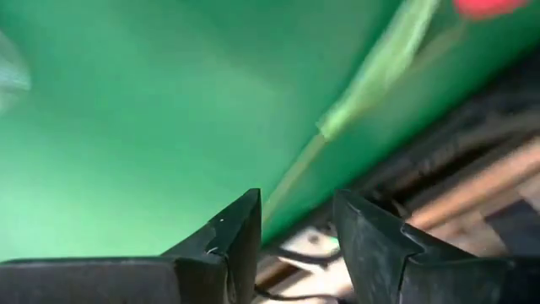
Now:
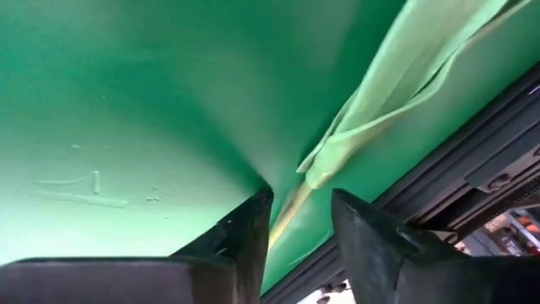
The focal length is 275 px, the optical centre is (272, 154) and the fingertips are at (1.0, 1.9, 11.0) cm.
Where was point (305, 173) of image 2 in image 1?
[320, 129]
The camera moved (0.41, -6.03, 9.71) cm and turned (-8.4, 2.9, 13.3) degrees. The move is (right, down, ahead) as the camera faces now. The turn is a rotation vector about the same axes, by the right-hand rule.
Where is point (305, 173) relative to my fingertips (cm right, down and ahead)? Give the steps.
Same point in image 1: (320, 129)
Lens distortion: small
Without the rotation = (320, 129) rotated by (8.4, -2.9, -13.3) degrees = (295, 79)
Parallax in y = 79 - 173 = -94 px
Pixels from centre = 79 - 154 = -75 px
Depth = (focal length * move down - pixels from centre * move ahead) / parallax = (275 * (-6.03) - (-75) * 9.71) / (-94) = (-1658.25 - (-728.25)) / (-94) = -930 / (-94) = 9.9 cm
Right of the camera = (x - centre x) * depth / focal length = (305 - 272) * 9.9 / 275 = 1.2 cm
Down from the camera = (y - centre y) * depth / focal length = (173 - 154) * 9.9 / 275 = 0.7 cm
From the fingertips = (right, down, depth) - fingertips = (1.2, 0.7, 9.9) - (1.0, 1.9, 11.0) = (0.2, -1.2, -1.1) cm
Would the fingertips close on that exact spot? maybe
